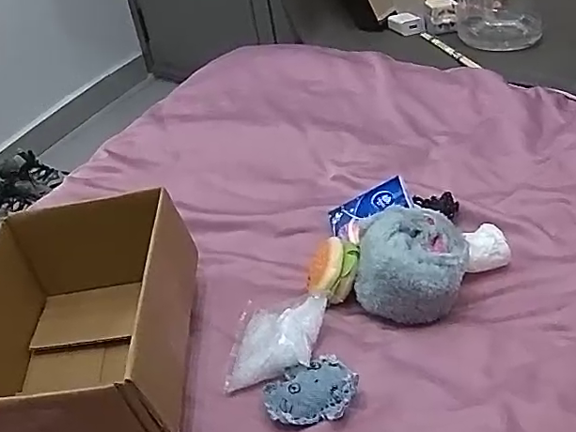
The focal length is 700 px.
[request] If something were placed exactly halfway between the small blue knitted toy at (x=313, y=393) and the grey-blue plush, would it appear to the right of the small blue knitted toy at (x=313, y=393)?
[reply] yes
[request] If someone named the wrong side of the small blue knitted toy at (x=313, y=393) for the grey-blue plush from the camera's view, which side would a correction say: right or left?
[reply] right
